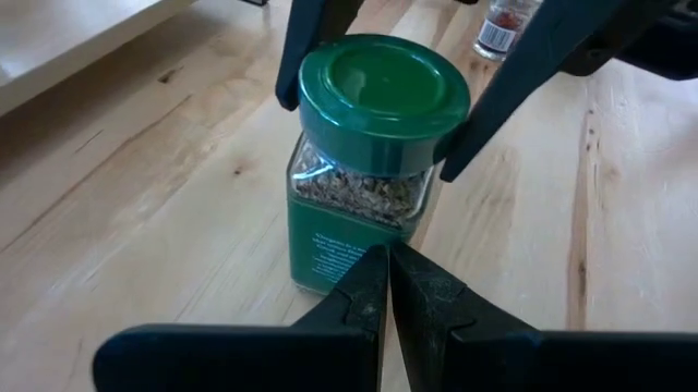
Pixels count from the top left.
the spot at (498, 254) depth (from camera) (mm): 190
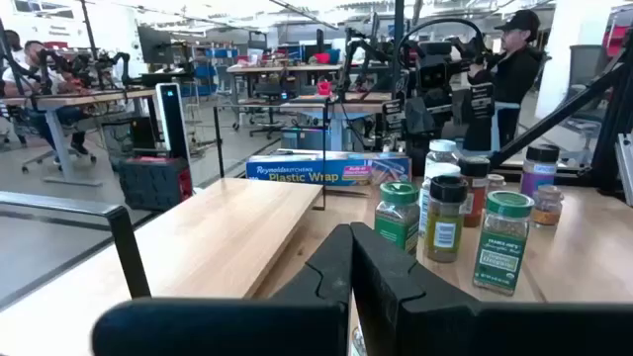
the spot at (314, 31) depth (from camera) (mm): 4251
